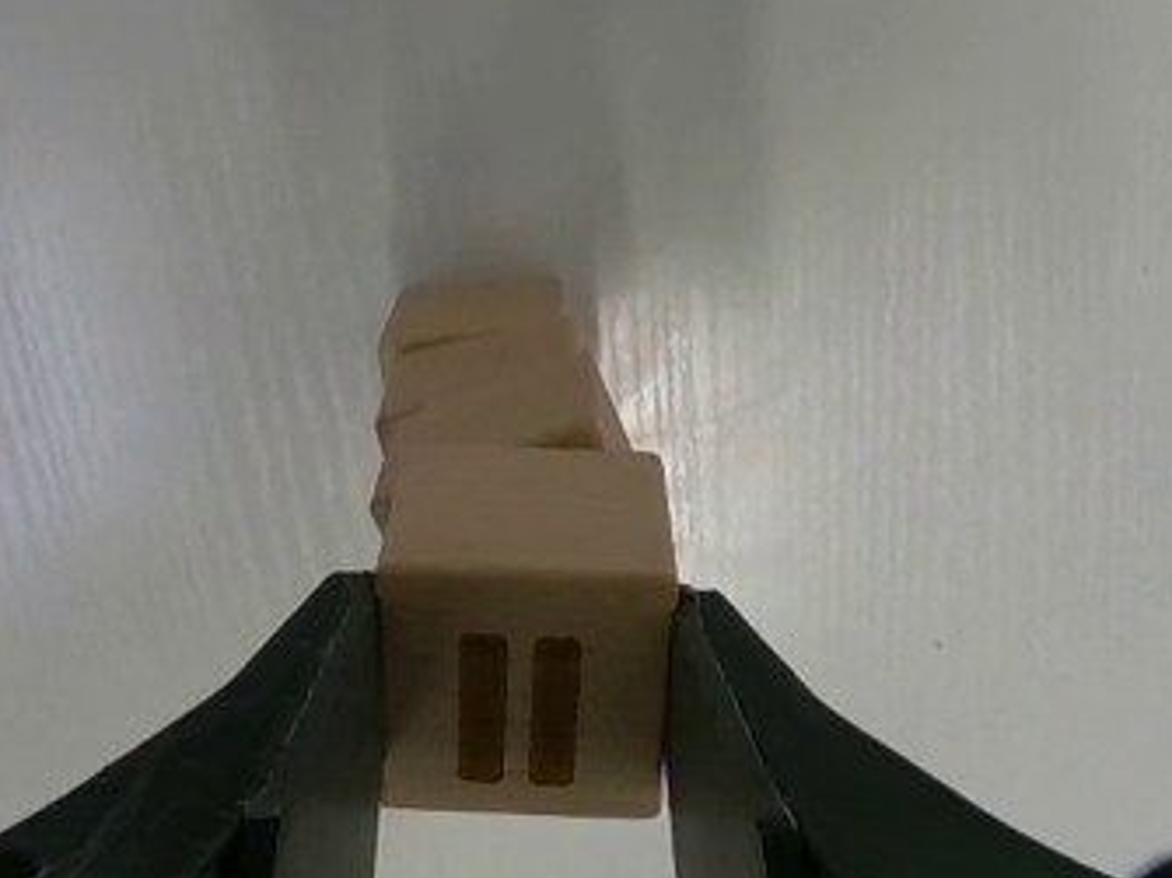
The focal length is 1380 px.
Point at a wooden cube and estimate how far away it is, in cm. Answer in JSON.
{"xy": [530, 582], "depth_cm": 13.5}
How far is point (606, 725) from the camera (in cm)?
14.1
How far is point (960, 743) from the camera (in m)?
0.28
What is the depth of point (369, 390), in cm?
25.5
